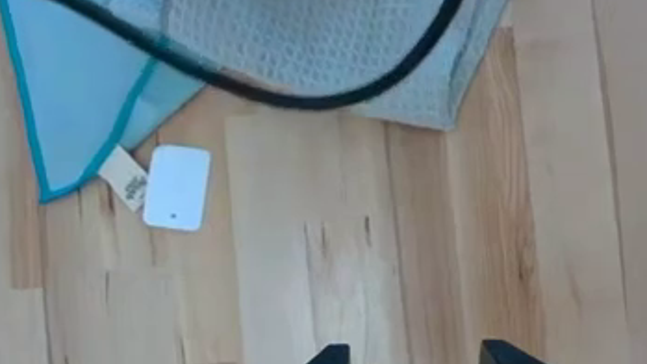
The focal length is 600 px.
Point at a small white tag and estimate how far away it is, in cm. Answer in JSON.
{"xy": [121, 171], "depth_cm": 37.2}
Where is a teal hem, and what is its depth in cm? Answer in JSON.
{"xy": [47, 194], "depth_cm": 38.1}
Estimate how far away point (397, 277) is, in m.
0.346
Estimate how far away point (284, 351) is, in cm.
35.6
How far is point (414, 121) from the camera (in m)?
0.344
